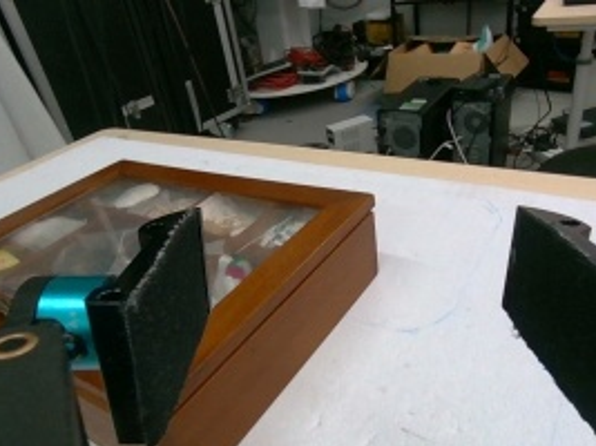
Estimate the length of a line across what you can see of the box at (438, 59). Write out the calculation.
Physical size ≈ 65.4 cm
Edges: (388, 67), (516, 48)
Size in pixels = √((516 - 388)² + (67 - 48)²) = 129 px
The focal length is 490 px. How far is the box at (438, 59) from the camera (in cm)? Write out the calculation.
Depth = focal length · physical size / size in pixels = 490 · 65.4 / 129 = 248.4 cm
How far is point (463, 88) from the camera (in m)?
1.71
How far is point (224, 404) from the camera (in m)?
0.23
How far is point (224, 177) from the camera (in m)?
0.38
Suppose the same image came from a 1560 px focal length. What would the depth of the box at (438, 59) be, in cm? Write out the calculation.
Depth = focal length · physical size / size in pixels = 1560 · 65.4 / 129 = 790.9 cm
